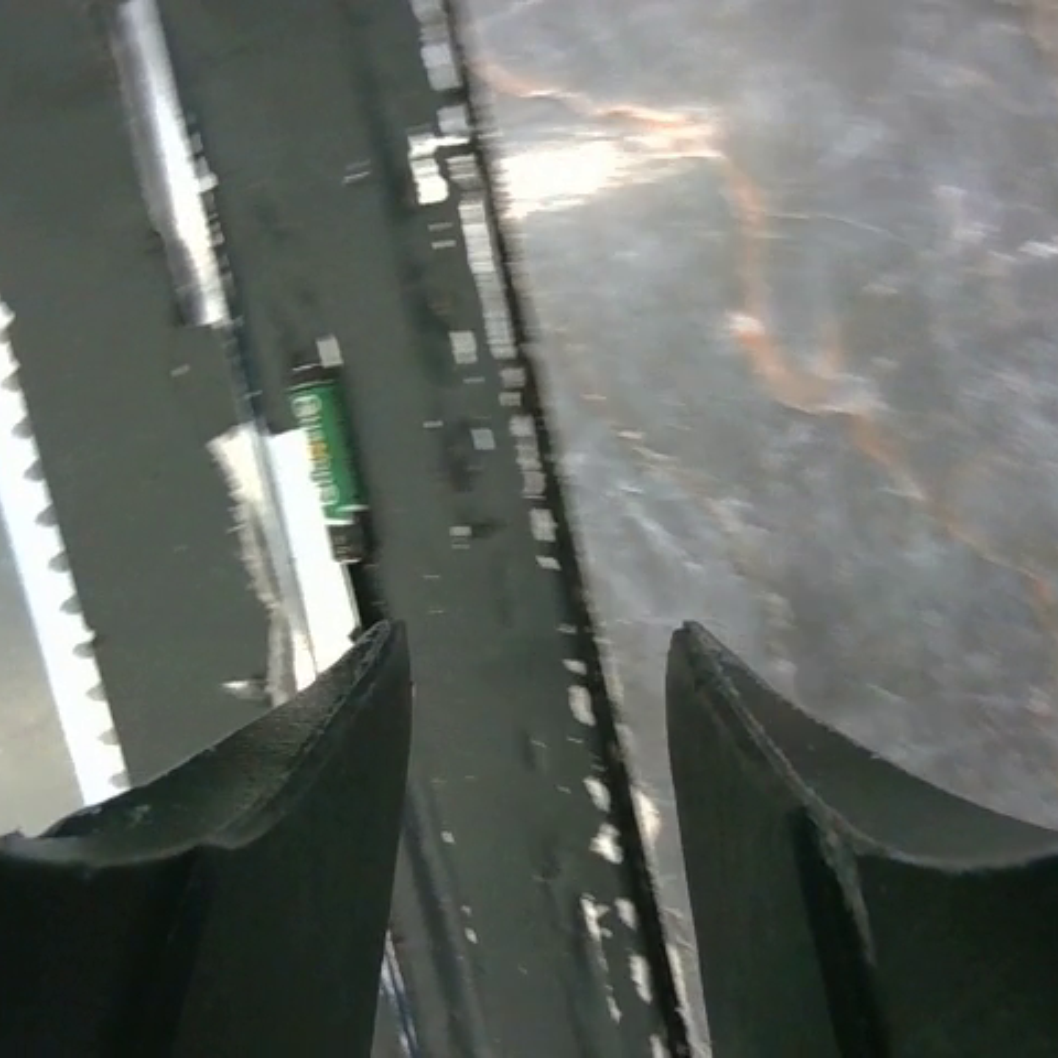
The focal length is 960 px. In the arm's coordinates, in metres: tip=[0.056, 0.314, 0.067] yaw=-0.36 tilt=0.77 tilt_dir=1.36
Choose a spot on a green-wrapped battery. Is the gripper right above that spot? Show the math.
Green-wrapped battery: at (316, 397)
Going straight down, the gripper lands at: (580, 575)
Gap right in the image ≈ -0.058 m
Gap up in the image ≈ 0.038 m
Image right, in the arm's axes = (cos(yaw), sin(yaw)) = (cos(-0.36), sin(-0.36)) = (0.936, -0.352)
Image up, in the arm's axes = (-sin(yaw), cos(yaw)) = (0.352, 0.936)
Move = gap right × image right + gap up × image up = -0.058 × (0.936, -0.352) + 0.038 × (0.352, 0.936) = (-0.041, 0.056) m
Target = tip + move = (0.056, 0.314) + (-0.041, 0.056) = (0.015, 0.370) m
Distance to move = √((-0.041)² + 0.056²) = 0.069 m
Lined up (within 0.02 m)? 0.069 ≥ 0.02, so no
